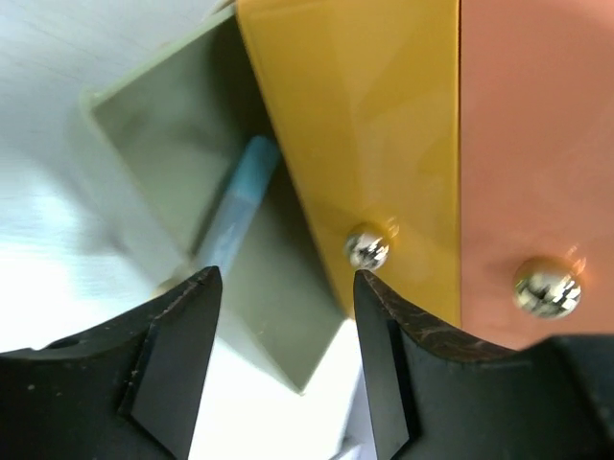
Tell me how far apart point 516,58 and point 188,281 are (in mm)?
116

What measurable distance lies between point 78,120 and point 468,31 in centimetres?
11.5

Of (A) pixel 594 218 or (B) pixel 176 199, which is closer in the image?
(A) pixel 594 218

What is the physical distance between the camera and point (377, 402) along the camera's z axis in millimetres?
105

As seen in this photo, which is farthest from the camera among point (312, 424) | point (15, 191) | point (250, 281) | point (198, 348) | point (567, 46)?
point (312, 424)

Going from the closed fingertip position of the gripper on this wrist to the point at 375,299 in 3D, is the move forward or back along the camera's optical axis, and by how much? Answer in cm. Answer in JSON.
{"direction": "back", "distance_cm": 4.2}

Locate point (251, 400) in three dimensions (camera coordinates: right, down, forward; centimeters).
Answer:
(-4.8, 16.6, 37.3)

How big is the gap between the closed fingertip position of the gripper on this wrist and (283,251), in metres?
0.130

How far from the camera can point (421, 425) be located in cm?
6.9

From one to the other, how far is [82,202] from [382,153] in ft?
0.529

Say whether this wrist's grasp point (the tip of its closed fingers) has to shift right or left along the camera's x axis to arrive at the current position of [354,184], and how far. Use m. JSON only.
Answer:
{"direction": "right", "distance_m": 0.030}

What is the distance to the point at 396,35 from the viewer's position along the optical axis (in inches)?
4.41

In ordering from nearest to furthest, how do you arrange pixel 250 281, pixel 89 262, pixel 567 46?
pixel 567 46 < pixel 89 262 < pixel 250 281

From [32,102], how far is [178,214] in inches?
3.61

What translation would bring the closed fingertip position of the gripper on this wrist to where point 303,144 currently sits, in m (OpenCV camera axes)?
(0.007, -0.056, 0.017)

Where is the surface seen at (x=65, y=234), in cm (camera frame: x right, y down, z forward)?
(-12.5, 0.0, 20.0)

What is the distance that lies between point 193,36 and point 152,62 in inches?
0.75

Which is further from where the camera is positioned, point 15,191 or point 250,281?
point 250,281

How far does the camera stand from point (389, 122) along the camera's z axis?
0.135 meters

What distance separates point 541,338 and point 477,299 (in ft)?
0.115

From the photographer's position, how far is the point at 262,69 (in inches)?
5.88

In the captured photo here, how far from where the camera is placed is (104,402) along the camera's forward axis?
0.063 meters

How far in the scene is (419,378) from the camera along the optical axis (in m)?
0.068

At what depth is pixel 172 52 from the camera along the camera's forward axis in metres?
0.125

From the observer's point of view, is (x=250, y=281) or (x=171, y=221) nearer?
(x=171, y=221)

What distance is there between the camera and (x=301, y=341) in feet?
0.854

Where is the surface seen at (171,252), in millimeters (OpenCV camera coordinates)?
(-53, 8, 156)
